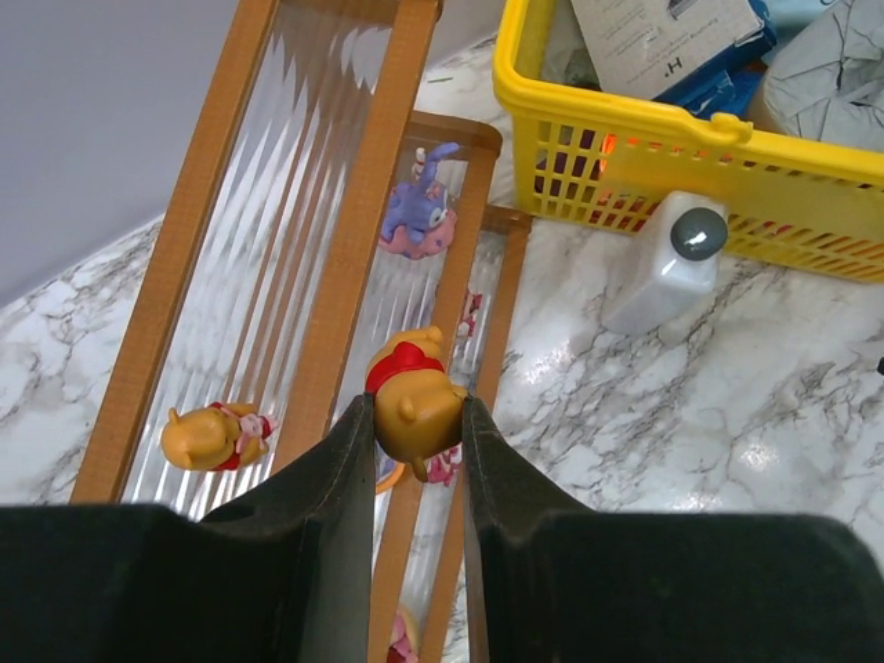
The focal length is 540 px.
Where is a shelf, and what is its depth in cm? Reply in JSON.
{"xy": [177, 261], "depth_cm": 25.8}
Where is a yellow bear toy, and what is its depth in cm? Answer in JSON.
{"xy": [412, 387], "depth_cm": 13.9}
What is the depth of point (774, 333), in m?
0.536
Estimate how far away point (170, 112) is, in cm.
48.5
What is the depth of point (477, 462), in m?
0.096
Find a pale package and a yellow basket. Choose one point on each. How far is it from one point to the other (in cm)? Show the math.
Pale package: at (649, 35), depth ≈ 41.2 cm
Yellow basket: at (622, 122), depth ≈ 32.9 cm
Difference across the image ≈ 11.2 cm
Depth difference = 41.2 − 32.9 = 8.3 cm
Total distance = √(difference across the image² + depth difference²) = √(11.2² + 8.3²) = 13.9 cm
